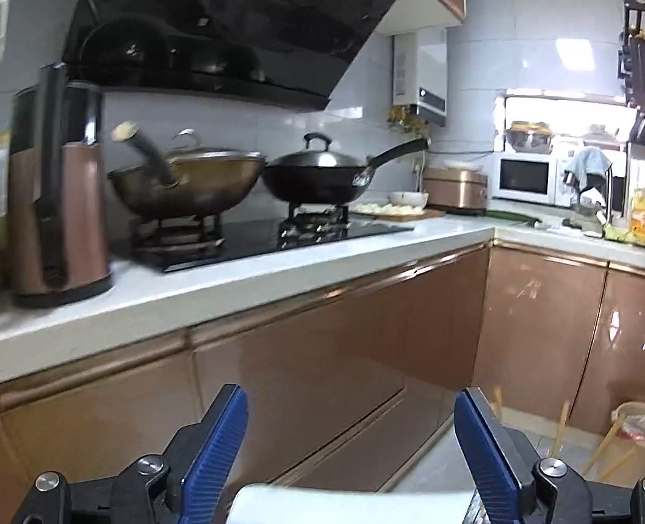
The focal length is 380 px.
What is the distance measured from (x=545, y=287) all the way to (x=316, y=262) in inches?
38.60

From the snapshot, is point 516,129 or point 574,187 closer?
point 574,187

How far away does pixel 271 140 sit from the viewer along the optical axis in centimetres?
118.3

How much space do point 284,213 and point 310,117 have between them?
1.230ft

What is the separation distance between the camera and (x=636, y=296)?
0.92 metres

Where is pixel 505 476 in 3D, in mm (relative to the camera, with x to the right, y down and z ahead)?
(41, 48, 68)

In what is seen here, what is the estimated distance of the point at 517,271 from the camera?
1227 mm

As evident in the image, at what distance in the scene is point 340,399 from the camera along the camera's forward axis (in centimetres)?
71.0

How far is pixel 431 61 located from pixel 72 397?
6.011 feet

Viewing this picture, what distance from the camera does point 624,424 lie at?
0.83m

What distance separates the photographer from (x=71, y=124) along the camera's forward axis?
1.116 ft

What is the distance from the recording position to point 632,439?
0.76m

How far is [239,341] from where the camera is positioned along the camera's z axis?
1.647ft

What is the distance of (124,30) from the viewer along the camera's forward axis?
644 mm

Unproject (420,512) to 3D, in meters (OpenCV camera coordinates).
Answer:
(0.145, 0.381, 0.467)

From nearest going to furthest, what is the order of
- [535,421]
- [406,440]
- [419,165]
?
[406,440], [535,421], [419,165]

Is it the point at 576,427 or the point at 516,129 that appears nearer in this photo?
the point at 576,427

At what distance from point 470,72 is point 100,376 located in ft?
6.66

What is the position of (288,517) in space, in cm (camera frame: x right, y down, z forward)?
(-5.7, 37.7, 46.5)

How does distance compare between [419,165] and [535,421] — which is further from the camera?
[419,165]

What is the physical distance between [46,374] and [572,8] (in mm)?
2261

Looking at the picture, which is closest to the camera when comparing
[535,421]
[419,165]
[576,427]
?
[576,427]

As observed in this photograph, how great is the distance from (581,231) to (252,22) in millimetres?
1491
